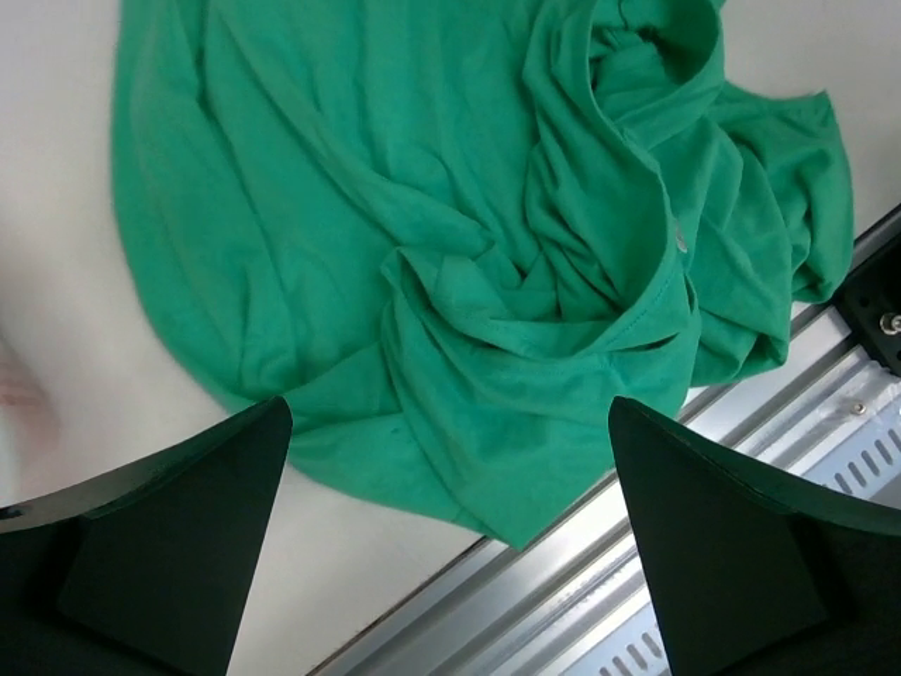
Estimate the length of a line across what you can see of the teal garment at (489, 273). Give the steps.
Actual span ≈ 38.7 cm
Endpoints: (134, 273), (843, 273)
Apparent span = 843 - 134 = 709 px
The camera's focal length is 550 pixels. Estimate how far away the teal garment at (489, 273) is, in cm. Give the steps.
Depth = focal length · actual span / apparent span = 550 · 38.7 / 709 = 30.0 cm
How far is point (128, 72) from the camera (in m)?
0.279
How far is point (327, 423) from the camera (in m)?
0.285
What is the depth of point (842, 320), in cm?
33.4
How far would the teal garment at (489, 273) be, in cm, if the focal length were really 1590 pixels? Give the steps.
Depth = focal length · actual span / apparent span = 1590 · 38.7 / 709 = 86.8 cm
